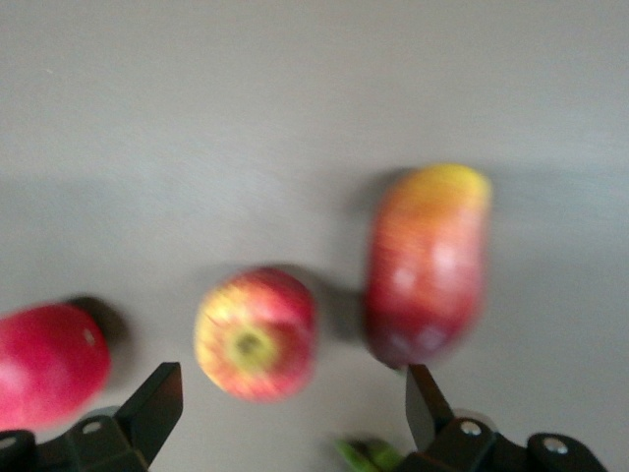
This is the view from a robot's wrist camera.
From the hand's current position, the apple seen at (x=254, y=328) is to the left.
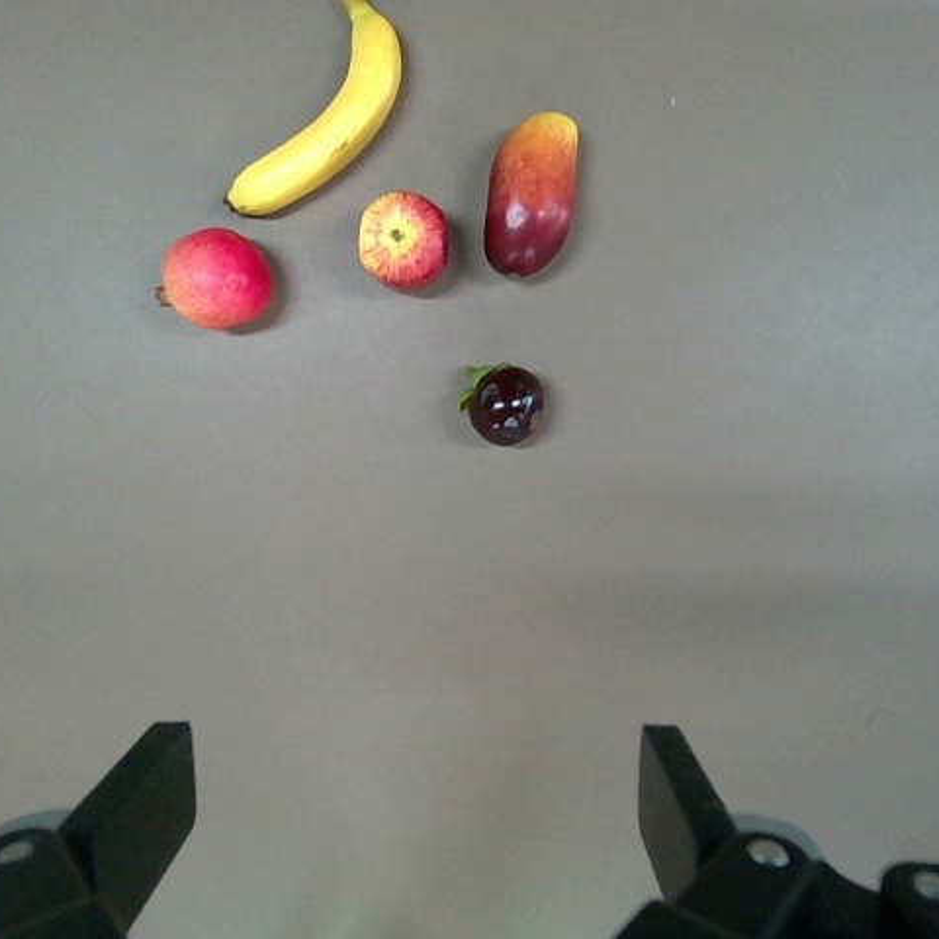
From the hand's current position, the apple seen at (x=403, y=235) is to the left.
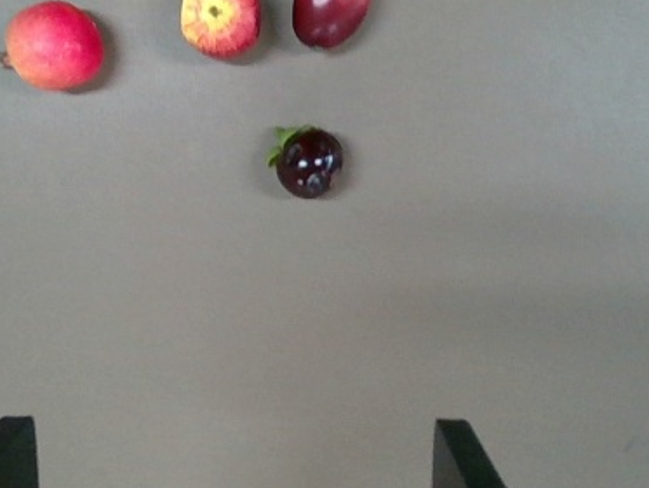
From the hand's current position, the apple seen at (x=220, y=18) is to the left.
